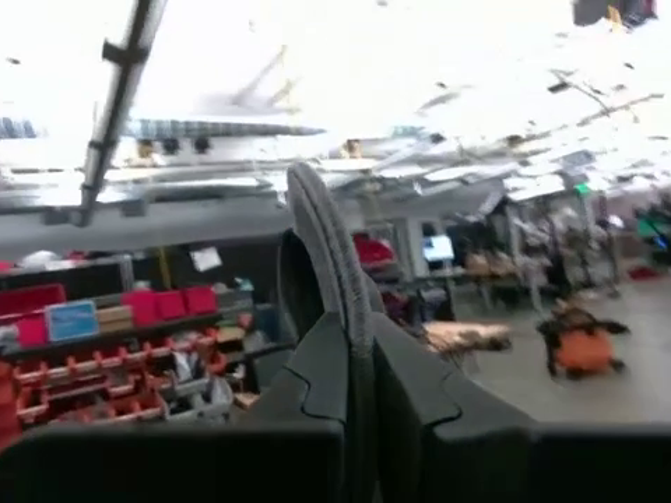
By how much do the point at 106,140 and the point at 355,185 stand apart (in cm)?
352.7

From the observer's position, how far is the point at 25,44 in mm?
2692

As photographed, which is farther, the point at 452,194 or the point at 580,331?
the point at 452,194

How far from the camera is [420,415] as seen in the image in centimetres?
6.2

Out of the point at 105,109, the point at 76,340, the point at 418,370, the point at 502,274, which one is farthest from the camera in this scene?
the point at 502,274

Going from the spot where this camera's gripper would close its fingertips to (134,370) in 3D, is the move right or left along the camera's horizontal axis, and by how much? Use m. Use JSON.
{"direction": "left", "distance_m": 0.919}

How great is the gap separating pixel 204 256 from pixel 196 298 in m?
2.901

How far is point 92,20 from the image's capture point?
2614 millimetres

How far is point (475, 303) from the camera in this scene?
19.203 ft

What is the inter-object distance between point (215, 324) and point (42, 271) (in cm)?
270.7

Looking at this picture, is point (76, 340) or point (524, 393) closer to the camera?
point (76, 340)

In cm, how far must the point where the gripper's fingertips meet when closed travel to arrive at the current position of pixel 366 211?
566.3

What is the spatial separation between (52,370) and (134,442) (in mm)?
2144

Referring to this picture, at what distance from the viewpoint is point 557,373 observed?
13.633ft

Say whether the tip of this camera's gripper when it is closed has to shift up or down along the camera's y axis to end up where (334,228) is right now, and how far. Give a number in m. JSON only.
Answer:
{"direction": "up", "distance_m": 0.024}

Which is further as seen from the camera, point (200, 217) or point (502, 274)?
point (502, 274)

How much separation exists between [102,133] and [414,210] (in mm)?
4016

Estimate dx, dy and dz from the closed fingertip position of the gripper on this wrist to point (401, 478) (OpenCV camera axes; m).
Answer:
(0.007, 0.016, -0.039)

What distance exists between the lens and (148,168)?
4592mm

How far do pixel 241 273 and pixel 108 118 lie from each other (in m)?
2.873

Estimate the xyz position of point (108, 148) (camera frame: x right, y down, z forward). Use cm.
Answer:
(-148.7, -67.0, 283.1)

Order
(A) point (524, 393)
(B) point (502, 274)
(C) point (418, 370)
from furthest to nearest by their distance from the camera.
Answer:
(B) point (502, 274) > (A) point (524, 393) > (C) point (418, 370)

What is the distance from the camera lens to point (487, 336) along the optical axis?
293.6 centimetres

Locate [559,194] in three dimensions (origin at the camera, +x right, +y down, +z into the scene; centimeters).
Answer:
(273.6, -69.2, 567.0)

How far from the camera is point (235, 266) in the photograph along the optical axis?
506.1 centimetres

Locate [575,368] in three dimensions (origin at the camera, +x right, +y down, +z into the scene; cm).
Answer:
(211.2, 103.6, 408.2)

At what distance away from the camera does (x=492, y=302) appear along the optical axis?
19.252ft
